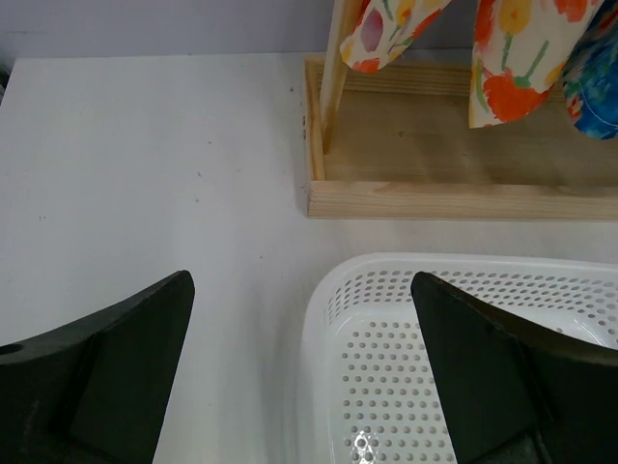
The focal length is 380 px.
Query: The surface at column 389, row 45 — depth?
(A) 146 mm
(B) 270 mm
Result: (B)
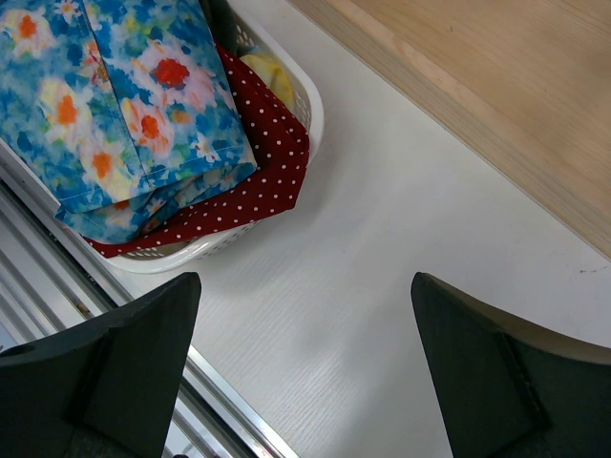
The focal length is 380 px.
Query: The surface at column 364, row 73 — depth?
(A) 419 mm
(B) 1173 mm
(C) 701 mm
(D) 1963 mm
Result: (A)
